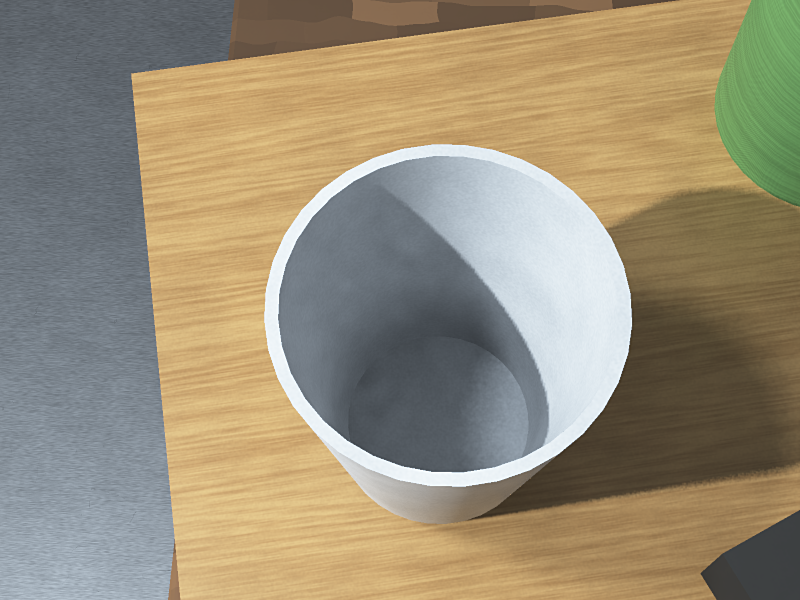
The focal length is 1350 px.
Relative to the camera, point [566, 425] sits at a depth of 30.5 centimeters.
Along the camera's viewing axis, the cup at [447, 325] is 38.0 centimeters out.
Judging by eye, point [212, 223] is 40.4 centimeters from the camera.
In this image, the depth of point [50, 355] is roughly 120.7 centimeters.
Point [222, 401] appears at a camera distance of 38.3 centimeters.
Point [533, 278] lies at a distance from the cup at [447, 325] of about 4.8 centimeters.
